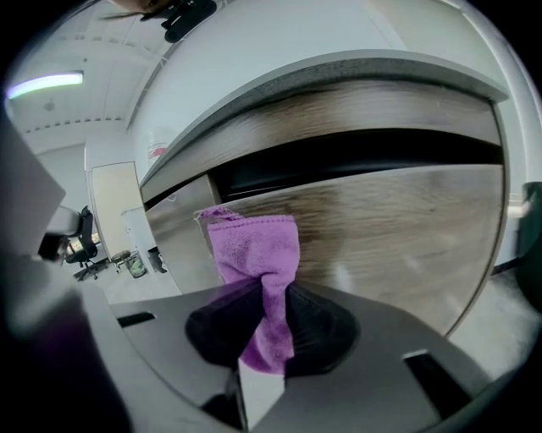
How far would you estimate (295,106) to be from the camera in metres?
0.10

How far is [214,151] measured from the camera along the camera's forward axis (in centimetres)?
14.7

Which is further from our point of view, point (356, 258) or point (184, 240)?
point (184, 240)

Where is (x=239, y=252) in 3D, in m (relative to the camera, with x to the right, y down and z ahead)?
(-0.028, 0.029, 0.100)

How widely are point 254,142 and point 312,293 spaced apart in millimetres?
144

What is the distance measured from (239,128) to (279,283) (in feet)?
0.52

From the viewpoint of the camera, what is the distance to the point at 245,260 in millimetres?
99

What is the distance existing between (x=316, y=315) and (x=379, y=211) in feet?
0.27

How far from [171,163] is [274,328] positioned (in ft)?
0.99

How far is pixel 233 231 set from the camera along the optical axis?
0.10 m

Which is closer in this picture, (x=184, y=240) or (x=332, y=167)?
(x=332, y=167)

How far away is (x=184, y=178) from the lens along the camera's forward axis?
188 millimetres

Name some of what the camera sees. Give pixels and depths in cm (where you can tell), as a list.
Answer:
- purple cloth (258, 254): 9.8 cm
- sink cabinet (406, 228)

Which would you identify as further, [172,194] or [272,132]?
[172,194]

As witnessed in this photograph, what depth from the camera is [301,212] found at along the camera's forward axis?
0.10 meters

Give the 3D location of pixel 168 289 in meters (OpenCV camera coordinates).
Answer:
(-0.983, 0.678, 0.894)

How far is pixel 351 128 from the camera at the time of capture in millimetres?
85

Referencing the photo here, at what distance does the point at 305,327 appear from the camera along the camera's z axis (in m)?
0.07
